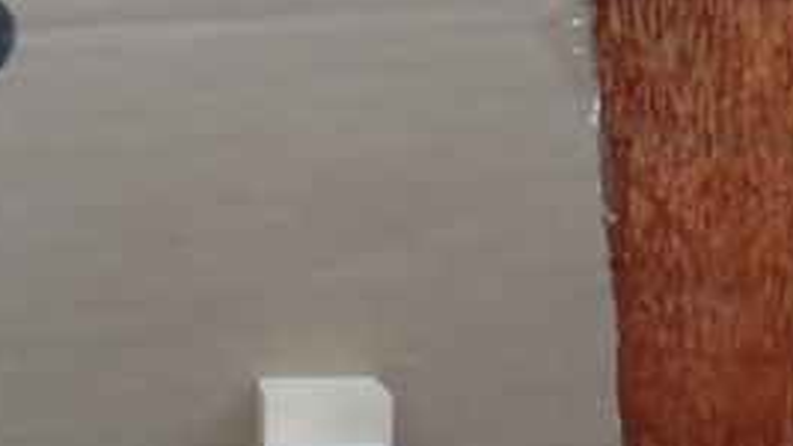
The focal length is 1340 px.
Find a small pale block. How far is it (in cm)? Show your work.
Pixel: (316, 408)
Opposite edges: (259, 413), (390, 413)
Size in pixels = 390 - 259 = 131 px
True size: about 3.1 cm
Depth = focal length * true size / size in pixels = 1340 * 3.1 / 131 = 31.7 cm
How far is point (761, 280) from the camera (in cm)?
36.1
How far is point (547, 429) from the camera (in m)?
0.348
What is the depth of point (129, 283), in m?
0.329
